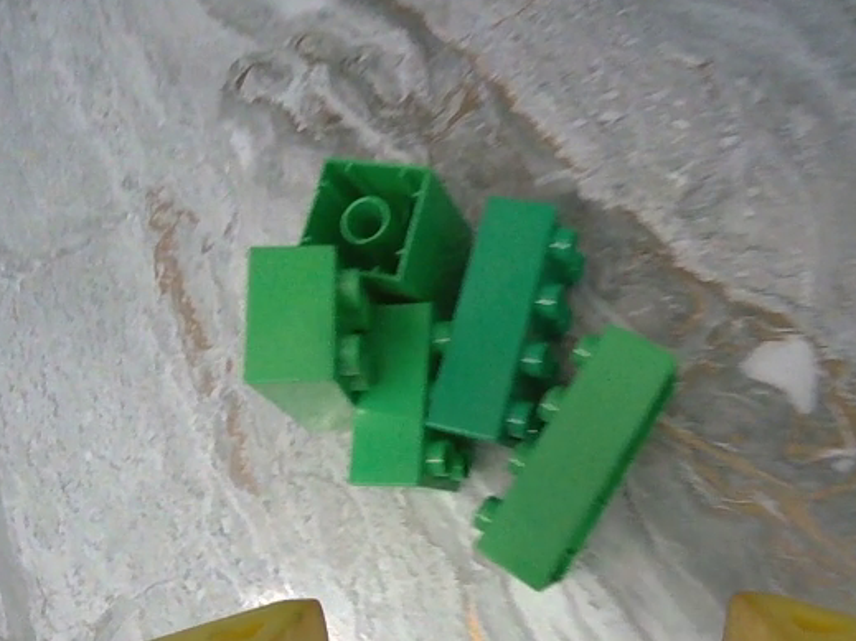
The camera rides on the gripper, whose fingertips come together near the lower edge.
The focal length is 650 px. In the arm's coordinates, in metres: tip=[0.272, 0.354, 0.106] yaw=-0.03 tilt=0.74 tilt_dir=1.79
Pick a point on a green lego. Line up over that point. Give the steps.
Green lego: at (568, 470)
Where the gripper would land: (597, 598)
Error right in the picture ≈ -0.001 m
Error up in the picture ≈ 0.030 m
Picture right, in the arm's axes = (cos(yaw), sin(yaw)) = (cos(-0.03), sin(-0.03)) = (1.000, -0.030)
Picture up, in the arm's axes = (-sin(yaw), cos(yaw)) = (0.030, 1.000)
Move = error right × picture right + error up × picture up = -0.001 × (1.000, -0.030) + 0.030 × (0.030, 1.000) = (0.000, 0.030) m
New position = tip + move = (0.272, 0.354) + (0.000, 0.030) = (0.272, 0.384) m
Length of the move = √(0.000² + 0.030²) = 0.030 m
Lined up to begin with (within 0.02 m)? 0.030 ≥ 0.02, so no
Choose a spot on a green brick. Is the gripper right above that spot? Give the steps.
Green brick: at (395, 226)
Where the gripper would land: (597, 598)
Error right in the picture ≈ -0.043 m
Error up in the picture ≈ 0.095 m
Picture right, in the arm's axes = (cos(yaw), sin(yaw)) = (cos(-0.03), sin(-0.03)) = (1.000, -0.030)
Picture up, in the arm's axes = (-sin(yaw), cos(yaw)) = (0.030, 1.000)
Move = error right × picture right + error up × picture up = -0.043 × (1.000, -0.030) + 0.095 × (0.030, 1.000) = (-0.040, 0.096) m
New position = tip + move = (0.272, 0.354) + (-0.040, 0.096) = (0.232, 0.450) m
Length of the move = √((-0.040)² + 0.096²) = 0.104 m
Lined up (within 0.02 m)? 0.104 ≥ 0.02, so no
